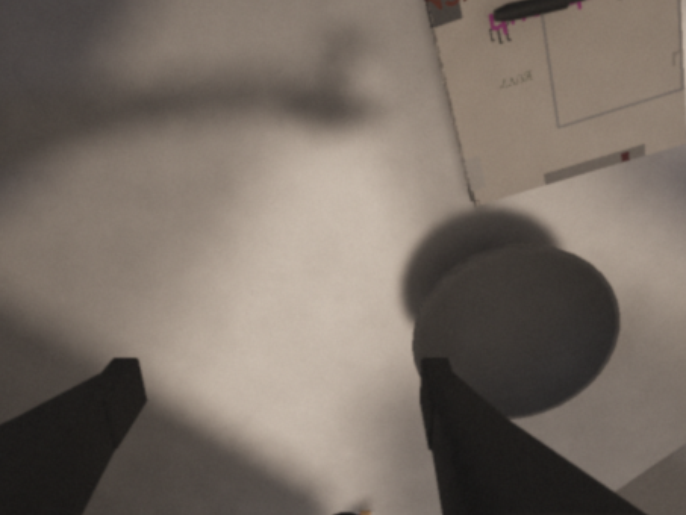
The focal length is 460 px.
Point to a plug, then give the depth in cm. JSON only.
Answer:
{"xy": [538, 5], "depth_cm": 25.1}

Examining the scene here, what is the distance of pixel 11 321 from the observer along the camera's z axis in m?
0.364

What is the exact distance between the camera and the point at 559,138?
291 millimetres

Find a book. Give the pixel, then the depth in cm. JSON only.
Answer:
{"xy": [565, 61], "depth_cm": 27.2}

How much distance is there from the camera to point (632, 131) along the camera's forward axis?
11.38 inches

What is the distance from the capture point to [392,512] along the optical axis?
0.452 metres

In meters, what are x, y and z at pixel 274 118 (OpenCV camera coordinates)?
(-0.044, -0.091, 0.299)

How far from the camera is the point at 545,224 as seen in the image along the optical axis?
0.329m

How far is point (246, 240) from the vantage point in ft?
1.098

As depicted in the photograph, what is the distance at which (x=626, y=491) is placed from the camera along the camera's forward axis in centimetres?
162.5

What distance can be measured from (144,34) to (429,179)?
0.667ft

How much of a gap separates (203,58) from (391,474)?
1.249 feet

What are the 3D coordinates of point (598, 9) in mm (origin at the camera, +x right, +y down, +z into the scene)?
(149, -145, 260)

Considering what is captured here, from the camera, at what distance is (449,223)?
0.328 metres

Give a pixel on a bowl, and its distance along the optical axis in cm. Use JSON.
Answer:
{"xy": [521, 326], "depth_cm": 36.0}
